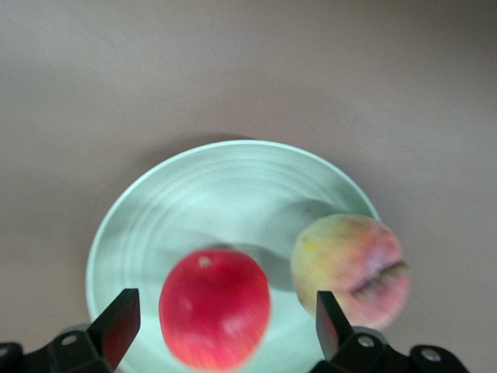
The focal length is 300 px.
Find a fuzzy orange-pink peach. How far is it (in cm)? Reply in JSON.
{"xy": [351, 268], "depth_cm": 18.4}
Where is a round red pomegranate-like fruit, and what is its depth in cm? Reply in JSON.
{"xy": [215, 308], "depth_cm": 16.5}
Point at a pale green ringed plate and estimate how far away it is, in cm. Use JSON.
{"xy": [194, 186], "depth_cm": 22.0}
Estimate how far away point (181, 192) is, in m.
0.220
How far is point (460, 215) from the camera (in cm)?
26.0
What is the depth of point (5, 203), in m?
0.218
